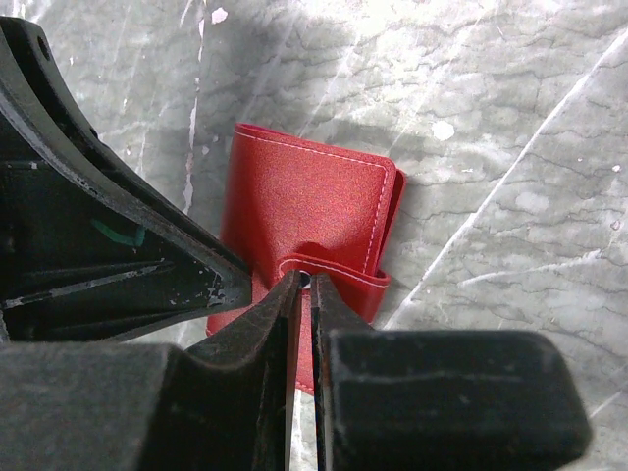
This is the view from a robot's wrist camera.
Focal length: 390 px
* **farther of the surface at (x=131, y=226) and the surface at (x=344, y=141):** the surface at (x=344, y=141)
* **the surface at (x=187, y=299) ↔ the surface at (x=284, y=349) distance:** 0.070 m
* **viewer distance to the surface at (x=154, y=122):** 0.198 m
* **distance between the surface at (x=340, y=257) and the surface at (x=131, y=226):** 0.074 m
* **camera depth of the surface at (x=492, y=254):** 0.141 m
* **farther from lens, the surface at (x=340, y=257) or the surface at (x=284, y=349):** the surface at (x=340, y=257)
